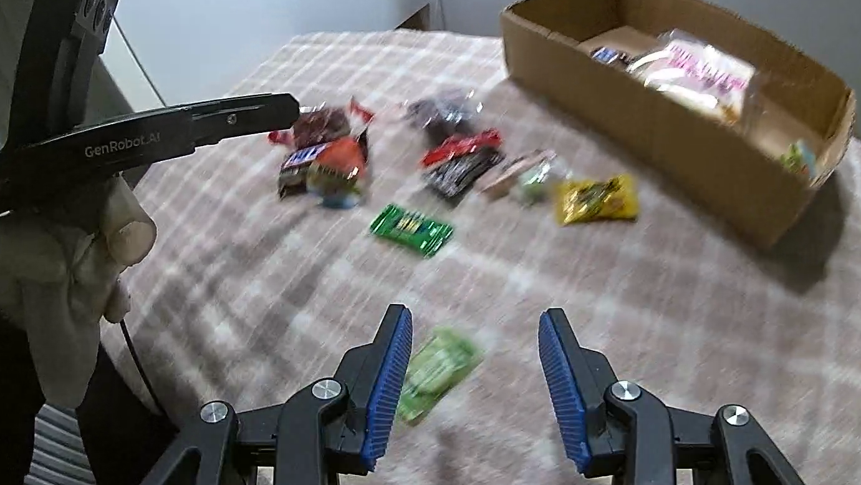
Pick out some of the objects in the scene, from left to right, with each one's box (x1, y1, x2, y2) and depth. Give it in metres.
1. green candy packet: [370, 203, 454, 258]; 0.222 m
2. green candy packet: [397, 327, 483, 424]; 0.171 m
3. red candy packet: [421, 129, 502, 169]; 0.249 m
4. black candy packet: [424, 147, 504, 200]; 0.239 m
5. yellow candy packet: [557, 174, 638, 225]; 0.209 m

